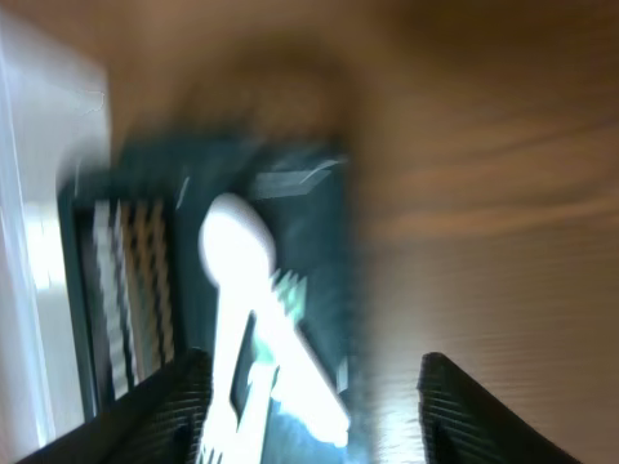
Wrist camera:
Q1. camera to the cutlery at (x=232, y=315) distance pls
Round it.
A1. I'd say 26 centimetres.

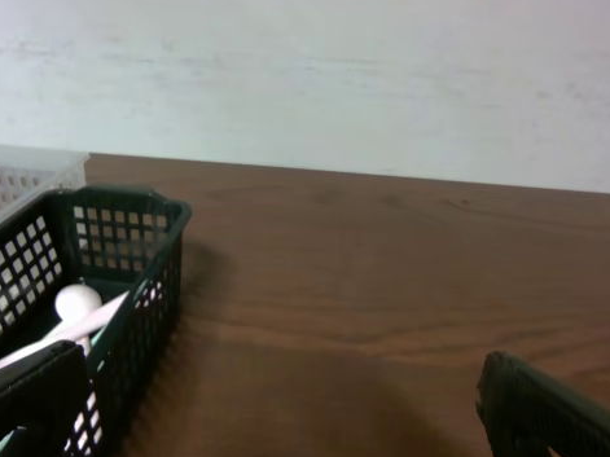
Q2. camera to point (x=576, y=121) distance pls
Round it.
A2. I'd say 55 centimetres.

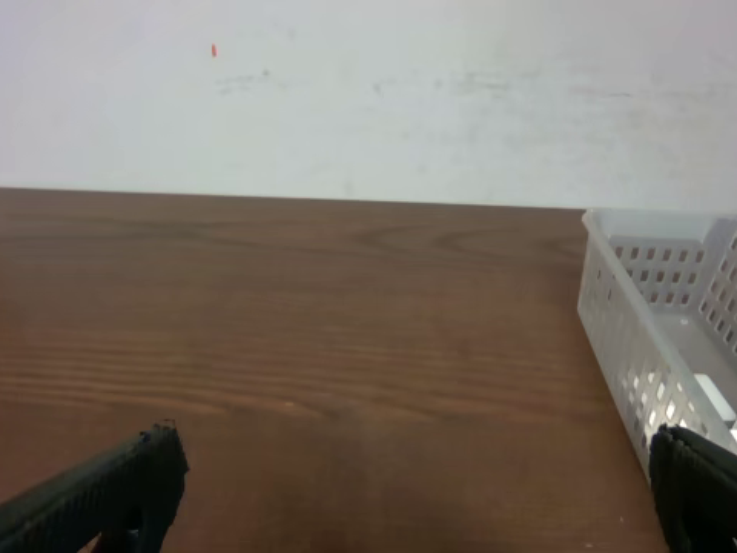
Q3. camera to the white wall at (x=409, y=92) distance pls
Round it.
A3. I'd say 54 centimetres.

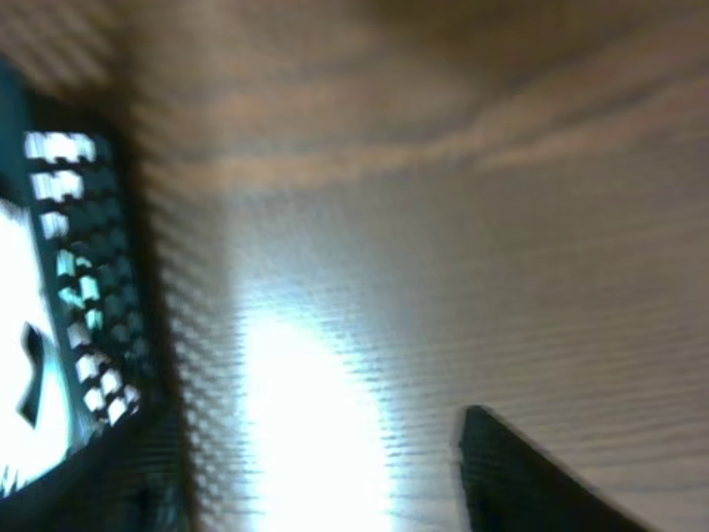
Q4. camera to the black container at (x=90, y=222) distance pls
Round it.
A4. I'd say 17 centimetres.

